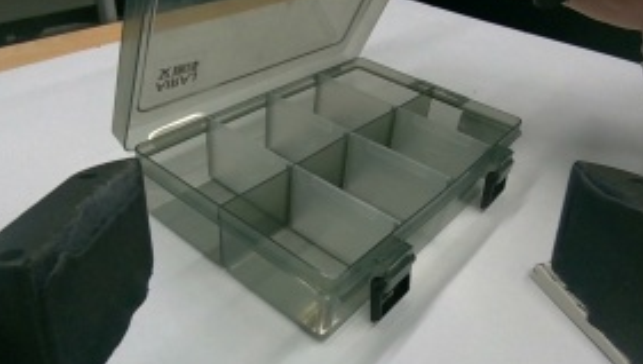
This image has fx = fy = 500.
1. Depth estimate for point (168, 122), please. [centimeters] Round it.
26 cm.
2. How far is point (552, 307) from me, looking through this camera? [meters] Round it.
0.24 m.
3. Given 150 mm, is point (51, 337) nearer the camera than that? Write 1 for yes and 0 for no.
1
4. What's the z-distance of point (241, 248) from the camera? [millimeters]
221 mm.
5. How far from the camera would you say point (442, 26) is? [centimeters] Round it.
62 cm.
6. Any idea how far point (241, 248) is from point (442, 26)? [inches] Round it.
19 in.
